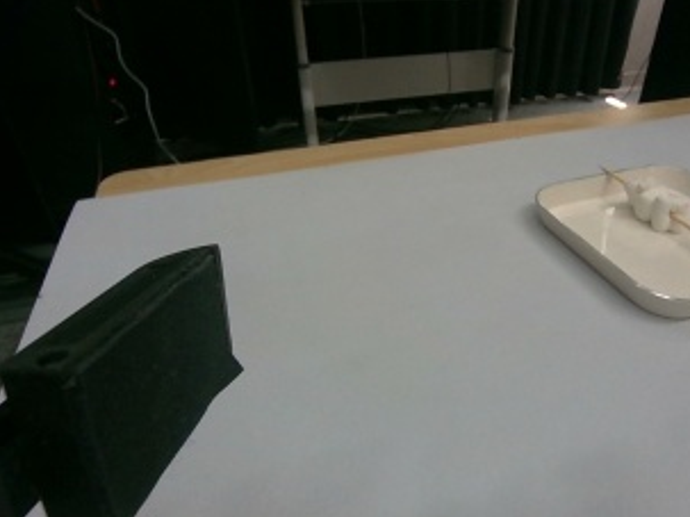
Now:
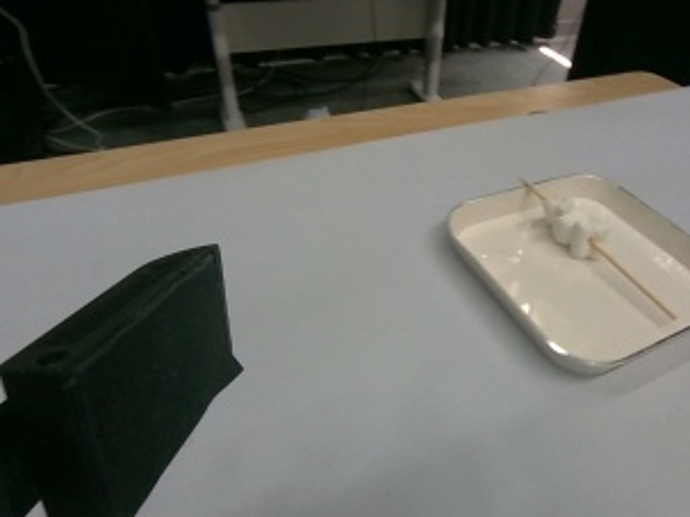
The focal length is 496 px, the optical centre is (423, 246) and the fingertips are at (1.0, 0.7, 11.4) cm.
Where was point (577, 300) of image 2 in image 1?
[662, 262]
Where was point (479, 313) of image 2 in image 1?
[570, 270]
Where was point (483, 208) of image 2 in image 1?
[569, 190]
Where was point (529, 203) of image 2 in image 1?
[611, 190]
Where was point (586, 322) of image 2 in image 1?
[672, 279]
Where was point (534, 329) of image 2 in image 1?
[624, 275]
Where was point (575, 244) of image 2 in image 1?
[656, 218]
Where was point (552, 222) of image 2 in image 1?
[633, 202]
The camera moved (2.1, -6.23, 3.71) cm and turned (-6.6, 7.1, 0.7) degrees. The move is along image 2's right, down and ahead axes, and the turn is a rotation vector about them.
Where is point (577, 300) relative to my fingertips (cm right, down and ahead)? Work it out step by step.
Same point in image 1: (662, 262)
Lens distortion: small
With the camera's turn undone = (662, 262) rotated by (6.6, -7.1, -0.7) degrees = (591, 203)
Shift in y = 203 - 300 = -97 px
Pixels from centre = 203 - 246 = -43 px
Depth = (focal length · move down - pixels from centre · move ahead) / shift = (496 · (-6.23) - (-43) · 3.71) / (-97) = (-3090.08 - (-159.53)) / (-97) = -2930.55 / (-97) = 30.2 cm
Right of the camera = (x - centre x) · depth / focal length = (577 - 423) · 30.2 / 496 = 9.4 cm
Down from the camera = (y - centre y) · depth / focal length = (300 - 246) · 30.2 / 496 = 3.3 cm
From the fingertips = (right, down, depth) - fingertips = (9.4, 3.3, 30.2) - (1.0, 0.7, 11.4) = (8.4, 2.6, 18.8) cm
Would closing now pinch that exact spot? no
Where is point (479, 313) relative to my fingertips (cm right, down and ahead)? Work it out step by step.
Same point in image 1: (570, 270)
Lens distortion: small
With the camera's turn undone = (570, 270) rotated by (6.6, -7.1, -0.7) degrees = (505, 211)
Shift in y = 211 - 313 = -102 px
Pixels from centre = 211 - 246 = -35 px
Depth = (focal length · move down - pixels from centre · move ahead) / shift = (496 · (-6.23) - (-35) · 3.71) / (-102) = (-3090.08 - (-129.85)) / (-102) = -2960.23 / (-102) = 29.0 cm
Right of the camera = (x - centre x) · depth / focal length = (479 - 423) · 29.0 / 496 = 3.3 cm
Down from the camera = (y - centre y) · depth / focal length = (313 - 246) · 29.0 / 496 = 3.9 cm
From the fingertips = (right, down, depth) - fingertips = (3.3, 3.9, 29.0) - (1.0, 0.7, 11.4) = (2.3, 3.2, 17.6) cm
Would closing now pinch that exact spot? no
